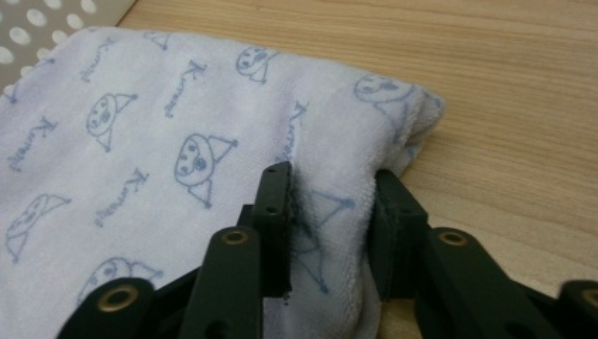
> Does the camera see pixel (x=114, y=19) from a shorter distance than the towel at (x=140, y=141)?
no
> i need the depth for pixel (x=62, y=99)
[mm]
around 141 mm
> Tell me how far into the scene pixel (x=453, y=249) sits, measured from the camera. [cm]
around 6.1 cm
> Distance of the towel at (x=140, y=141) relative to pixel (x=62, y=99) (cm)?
around 6.3 cm
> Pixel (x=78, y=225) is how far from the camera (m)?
around 0.101 m
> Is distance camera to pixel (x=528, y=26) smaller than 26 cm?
yes
